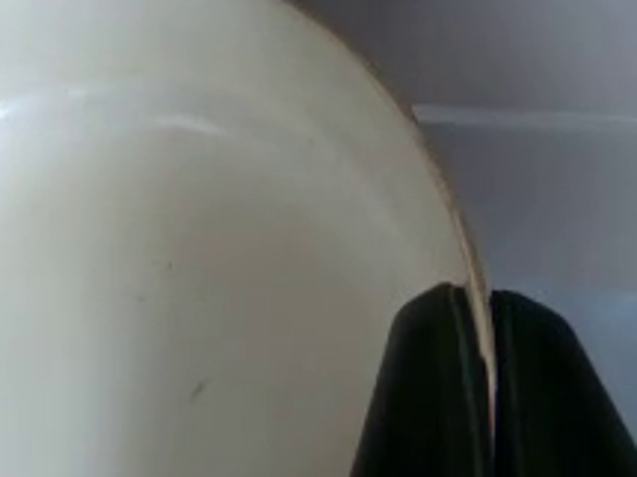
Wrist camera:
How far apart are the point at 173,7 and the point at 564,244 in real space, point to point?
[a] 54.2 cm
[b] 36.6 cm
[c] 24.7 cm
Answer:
[a] 54.2 cm
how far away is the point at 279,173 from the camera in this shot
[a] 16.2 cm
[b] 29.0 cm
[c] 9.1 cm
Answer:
[a] 16.2 cm
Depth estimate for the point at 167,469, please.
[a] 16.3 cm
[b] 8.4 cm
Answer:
[a] 16.3 cm
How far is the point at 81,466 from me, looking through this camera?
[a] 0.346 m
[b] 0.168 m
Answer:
[b] 0.168 m
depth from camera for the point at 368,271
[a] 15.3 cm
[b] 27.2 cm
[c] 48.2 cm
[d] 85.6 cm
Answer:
[a] 15.3 cm
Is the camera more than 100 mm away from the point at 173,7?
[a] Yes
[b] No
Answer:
[a] Yes
